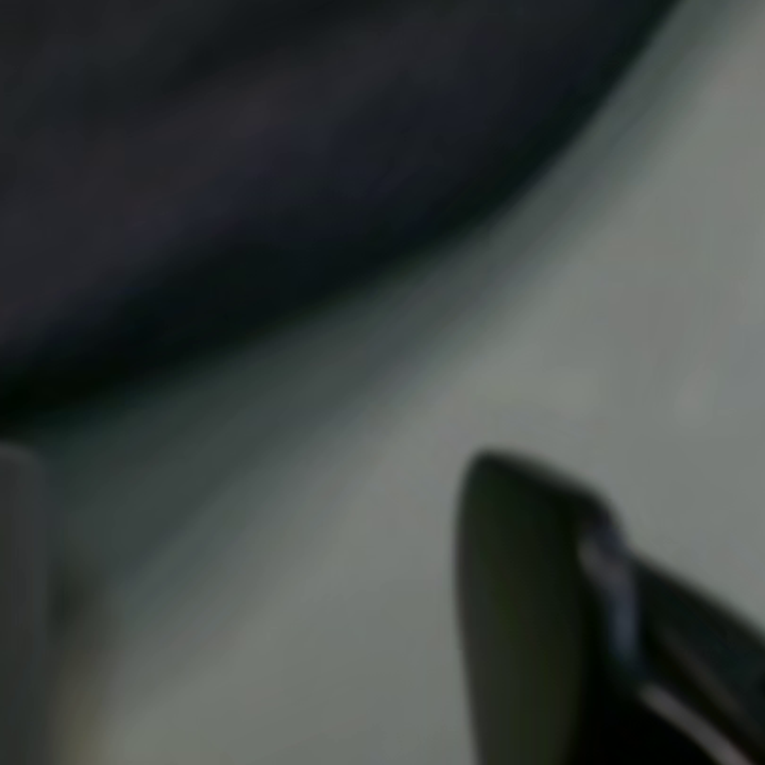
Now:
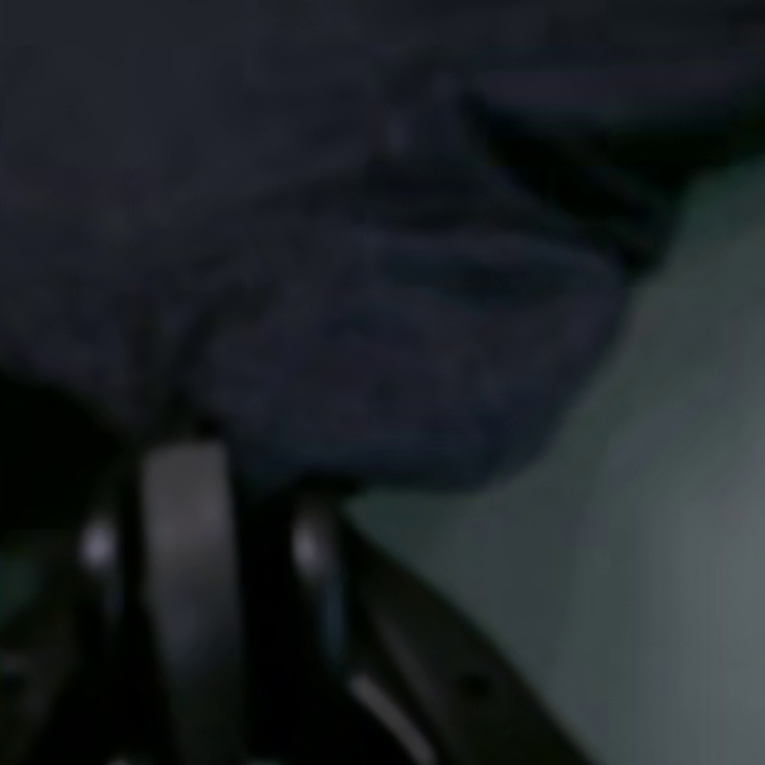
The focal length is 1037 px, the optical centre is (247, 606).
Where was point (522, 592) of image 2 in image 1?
out of view
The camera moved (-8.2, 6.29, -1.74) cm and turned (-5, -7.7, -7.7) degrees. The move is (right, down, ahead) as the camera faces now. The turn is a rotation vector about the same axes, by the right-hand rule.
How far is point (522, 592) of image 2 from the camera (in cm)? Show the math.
Match in image 1: out of view, so can't triangulate
Estimated depth ~ 18.8 cm
